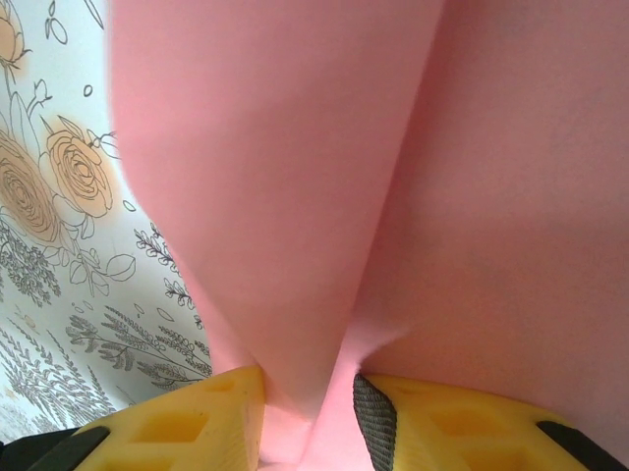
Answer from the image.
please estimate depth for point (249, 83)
68 millimeters

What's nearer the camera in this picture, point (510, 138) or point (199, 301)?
point (510, 138)

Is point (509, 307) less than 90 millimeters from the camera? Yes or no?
yes

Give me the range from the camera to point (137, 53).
77 millimeters

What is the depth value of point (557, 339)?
62 millimeters

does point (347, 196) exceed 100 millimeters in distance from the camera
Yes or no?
no

